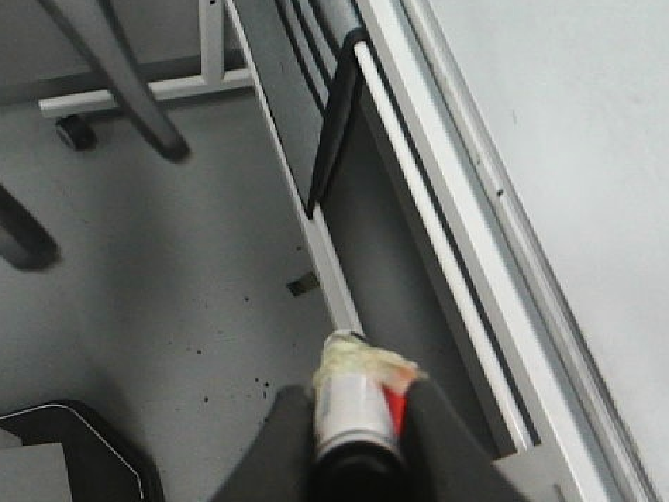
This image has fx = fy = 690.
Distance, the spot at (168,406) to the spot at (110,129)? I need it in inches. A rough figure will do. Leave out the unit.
20

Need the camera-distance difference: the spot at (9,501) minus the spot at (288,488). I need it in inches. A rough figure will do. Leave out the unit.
24

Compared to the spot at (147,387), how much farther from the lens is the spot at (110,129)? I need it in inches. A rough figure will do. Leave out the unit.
7

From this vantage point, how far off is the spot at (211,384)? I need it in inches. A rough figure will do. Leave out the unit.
43

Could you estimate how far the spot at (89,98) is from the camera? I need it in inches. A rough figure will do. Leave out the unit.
47

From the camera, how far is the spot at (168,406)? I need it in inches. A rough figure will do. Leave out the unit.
42

